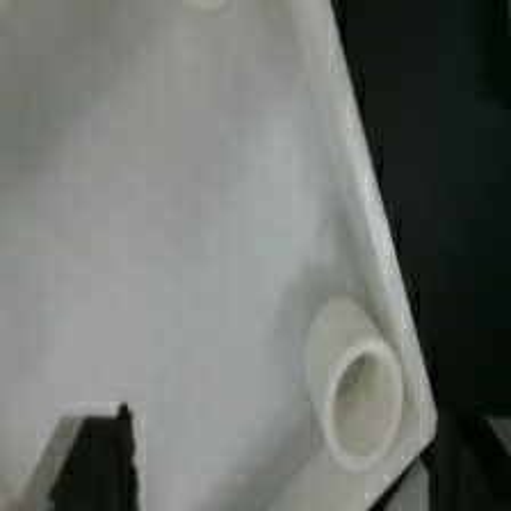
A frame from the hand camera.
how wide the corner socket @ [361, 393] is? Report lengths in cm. roughly 3.8 cm
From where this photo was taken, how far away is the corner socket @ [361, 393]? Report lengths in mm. roughly 167 mm
